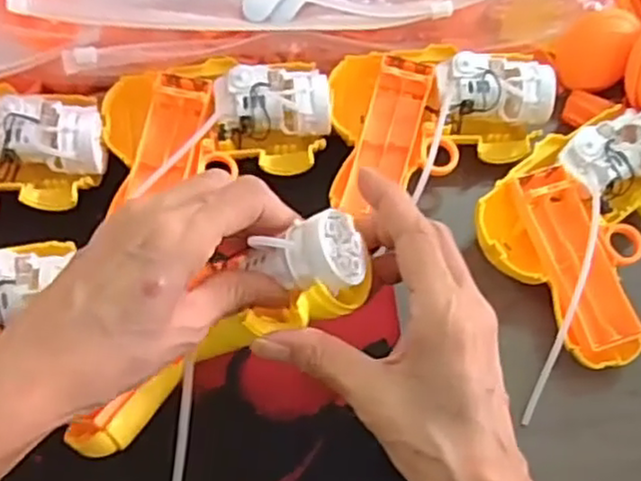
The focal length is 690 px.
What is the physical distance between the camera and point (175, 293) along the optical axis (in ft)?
0.888

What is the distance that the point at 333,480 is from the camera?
0.351m

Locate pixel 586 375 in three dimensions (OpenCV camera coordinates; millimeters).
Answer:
(152, 77, 385)

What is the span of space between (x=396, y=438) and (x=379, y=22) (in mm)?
274

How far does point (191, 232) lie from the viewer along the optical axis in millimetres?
272

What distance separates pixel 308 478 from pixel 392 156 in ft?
0.650

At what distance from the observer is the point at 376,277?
0.331 metres

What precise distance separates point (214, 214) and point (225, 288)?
39mm

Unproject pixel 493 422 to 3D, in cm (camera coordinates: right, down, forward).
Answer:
(7.1, 7.5, 27.3)

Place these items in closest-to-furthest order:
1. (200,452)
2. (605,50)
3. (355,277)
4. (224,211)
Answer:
(224,211)
(355,277)
(200,452)
(605,50)

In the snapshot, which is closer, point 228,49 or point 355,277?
point 355,277

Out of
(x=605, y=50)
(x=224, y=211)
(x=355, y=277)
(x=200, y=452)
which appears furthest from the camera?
(x=605, y=50)

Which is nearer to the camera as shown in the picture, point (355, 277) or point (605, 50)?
point (355, 277)

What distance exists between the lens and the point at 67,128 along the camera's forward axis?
0.404 meters

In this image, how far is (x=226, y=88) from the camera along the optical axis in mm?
432

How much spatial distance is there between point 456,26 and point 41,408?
350 millimetres

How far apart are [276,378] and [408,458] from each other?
120 millimetres

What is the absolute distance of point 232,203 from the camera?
0.286 m

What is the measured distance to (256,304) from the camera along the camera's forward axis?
31.4cm

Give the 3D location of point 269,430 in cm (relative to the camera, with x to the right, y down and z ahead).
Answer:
(-2.8, 10.3, 36.4)

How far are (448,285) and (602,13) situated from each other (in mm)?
270

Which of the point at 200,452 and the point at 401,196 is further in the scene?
the point at 200,452

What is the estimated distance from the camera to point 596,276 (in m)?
0.384
